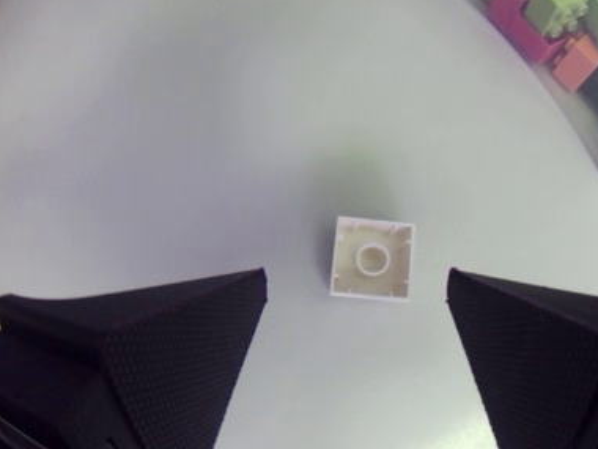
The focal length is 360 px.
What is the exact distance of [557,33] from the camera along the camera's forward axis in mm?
143

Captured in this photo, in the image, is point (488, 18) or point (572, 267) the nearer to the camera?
point (572, 267)

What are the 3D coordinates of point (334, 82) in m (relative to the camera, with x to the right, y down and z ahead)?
(0.018, -0.076, 0.182)

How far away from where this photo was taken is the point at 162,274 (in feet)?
0.550

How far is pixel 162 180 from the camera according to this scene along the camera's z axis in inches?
7.03

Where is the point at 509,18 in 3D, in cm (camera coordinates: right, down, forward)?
(12.5, -12.6, 16.4)

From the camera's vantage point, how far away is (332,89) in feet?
0.595

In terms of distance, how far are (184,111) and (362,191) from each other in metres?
0.108

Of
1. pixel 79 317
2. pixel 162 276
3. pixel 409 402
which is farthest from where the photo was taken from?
pixel 162 276

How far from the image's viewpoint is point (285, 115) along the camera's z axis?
0.180 meters

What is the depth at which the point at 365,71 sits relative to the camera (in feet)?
0.599

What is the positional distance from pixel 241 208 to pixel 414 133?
0.095 meters

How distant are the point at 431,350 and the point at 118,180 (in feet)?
0.596

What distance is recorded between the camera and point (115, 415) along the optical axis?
1.88 inches

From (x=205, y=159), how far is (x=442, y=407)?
0.548 feet

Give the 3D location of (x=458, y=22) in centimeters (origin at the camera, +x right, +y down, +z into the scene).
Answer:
(9.9, -12.9, 18.7)

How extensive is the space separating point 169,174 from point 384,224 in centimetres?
11.3

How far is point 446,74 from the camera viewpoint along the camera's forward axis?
7.02 inches

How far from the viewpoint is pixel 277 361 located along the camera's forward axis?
0.506 feet

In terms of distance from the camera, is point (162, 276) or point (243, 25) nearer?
point (162, 276)

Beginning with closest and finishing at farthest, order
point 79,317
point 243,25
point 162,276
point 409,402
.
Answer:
point 79,317, point 409,402, point 162,276, point 243,25

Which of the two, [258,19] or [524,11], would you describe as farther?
[258,19]

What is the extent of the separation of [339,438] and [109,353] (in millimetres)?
131
